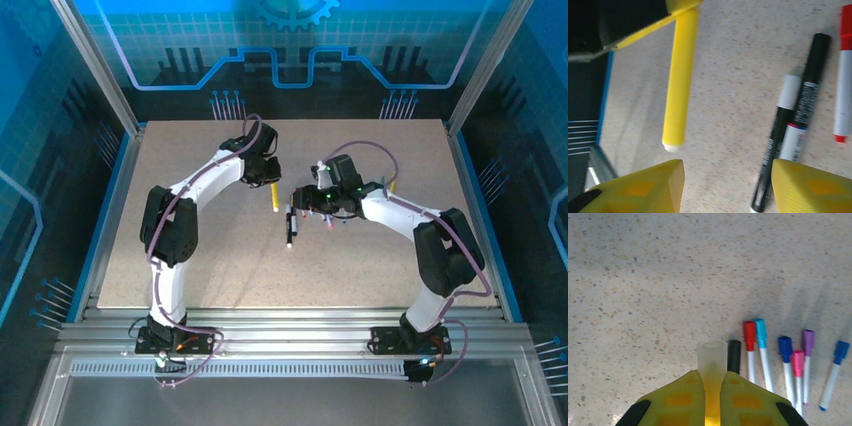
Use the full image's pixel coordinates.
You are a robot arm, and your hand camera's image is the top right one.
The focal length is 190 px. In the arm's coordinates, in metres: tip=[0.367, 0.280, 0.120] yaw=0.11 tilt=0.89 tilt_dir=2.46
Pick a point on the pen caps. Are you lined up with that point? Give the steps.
Pen caps: at (849, 19)
Where the gripper would land if lowered straight down: (801, 148)
Gap right in the picture ≈ 0.044 m
Gap up in the picture ≈ 0.100 m
Picture right, in the arm's axes = (cos(yaw), sin(yaw)) = (cos(0.11), sin(0.11)) = (0.994, 0.110)
Picture up, in the arm's axes = (-sin(yaw), cos(yaw)) = (-0.110, 0.994)
Move = gap right × picture right + gap up × picture up = 0.044 × (0.994, 0.110) + 0.100 × (-0.110, 0.994) = (0.033, 0.104) m
Goal = tip + move = (0.367, 0.280) + (0.033, 0.104) = (0.400, 0.384) m
Length of the move = √(0.033² + 0.104²) = 0.109 m
Lined up (within 0.02 m)? 0.109 ≥ 0.02, so no
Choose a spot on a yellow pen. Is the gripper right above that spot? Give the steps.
Yellow pen: at (681, 76)
Where the gripper would land if lowered straight down: (801, 148)
Gap right in the picture ≈ -0.044 m
Gap up in the picture ≈ 0.053 m
Picture right, in the arm's axes = (cos(yaw), sin(yaw)) = (cos(0.11), sin(0.11)) = (0.994, 0.110)
Picture up, in the arm's axes = (-sin(yaw), cos(yaw)) = (-0.110, 0.994)
Move = gap right × picture right + gap up × picture up = -0.044 × (0.994, 0.110) + 0.053 × (-0.110, 0.994) = (-0.050, 0.048) m
Goal = tip + move = (0.367, 0.280) + (-0.050, 0.048) = (0.317, 0.328) m
Length of the move = √((-0.050)² + 0.048²) = 0.069 m
Lined up (within 0.02 m)? 0.069 ≥ 0.02, so no
